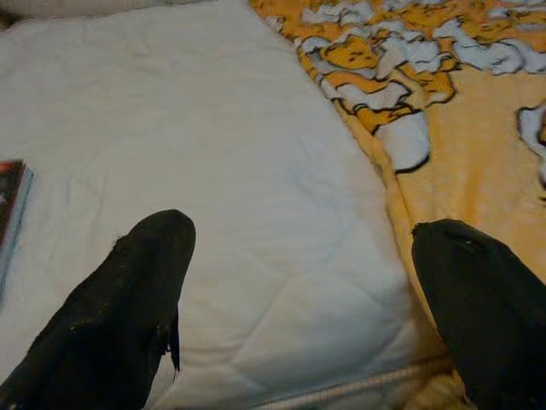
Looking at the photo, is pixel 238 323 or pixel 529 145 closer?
pixel 238 323

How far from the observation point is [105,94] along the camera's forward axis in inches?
23.17

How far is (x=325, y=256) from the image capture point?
32.2 centimetres

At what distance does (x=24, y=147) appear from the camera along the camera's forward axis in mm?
473

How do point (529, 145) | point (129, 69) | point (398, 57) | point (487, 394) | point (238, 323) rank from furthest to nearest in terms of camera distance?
point (129, 69)
point (398, 57)
point (529, 145)
point (238, 323)
point (487, 394)

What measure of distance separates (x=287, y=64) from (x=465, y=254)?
0.62 metres

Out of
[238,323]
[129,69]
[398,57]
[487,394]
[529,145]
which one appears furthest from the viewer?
[129,69]

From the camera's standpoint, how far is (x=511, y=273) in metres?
0.07

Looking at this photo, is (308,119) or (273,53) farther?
(273,53)

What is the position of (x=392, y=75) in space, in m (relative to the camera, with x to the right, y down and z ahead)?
(0.171, -0.191, 0.513)

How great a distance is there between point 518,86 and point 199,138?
1.495 feet

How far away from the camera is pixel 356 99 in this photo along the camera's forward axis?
1.663 feet

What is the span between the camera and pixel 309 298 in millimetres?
298

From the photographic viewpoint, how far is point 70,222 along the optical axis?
1.193 feet

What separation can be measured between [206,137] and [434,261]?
0.42m

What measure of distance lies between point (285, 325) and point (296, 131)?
27.0cm

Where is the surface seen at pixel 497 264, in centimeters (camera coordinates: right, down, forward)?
(4.4, 1.2, 7.0)

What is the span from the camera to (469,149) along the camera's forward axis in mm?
414

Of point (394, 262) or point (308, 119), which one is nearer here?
point (394, 262)

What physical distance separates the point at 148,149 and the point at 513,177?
1.419 feet

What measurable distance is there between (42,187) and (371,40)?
1.950 feet

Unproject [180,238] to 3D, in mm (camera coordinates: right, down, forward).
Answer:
(-24, 8, 89)

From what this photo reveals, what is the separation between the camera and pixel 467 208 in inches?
13.60
